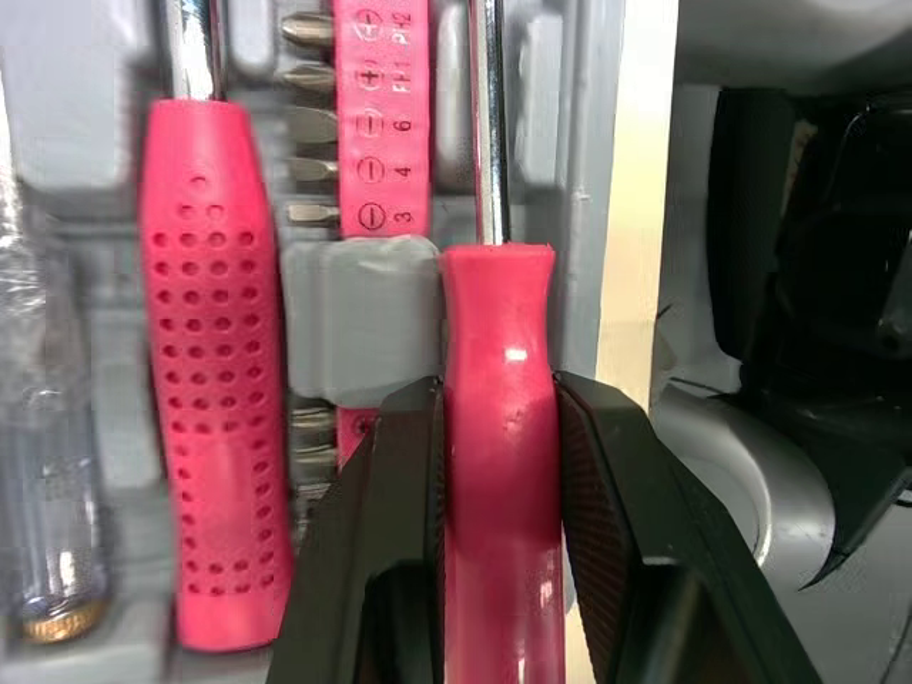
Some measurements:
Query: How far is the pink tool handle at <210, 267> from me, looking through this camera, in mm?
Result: 105 millimeters.
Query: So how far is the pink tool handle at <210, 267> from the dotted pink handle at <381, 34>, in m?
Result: 0.053 meters.
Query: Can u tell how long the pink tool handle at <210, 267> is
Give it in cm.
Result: 11.0 centimeters.
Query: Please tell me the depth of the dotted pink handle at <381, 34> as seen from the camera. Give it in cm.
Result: 10.3 centimeters.
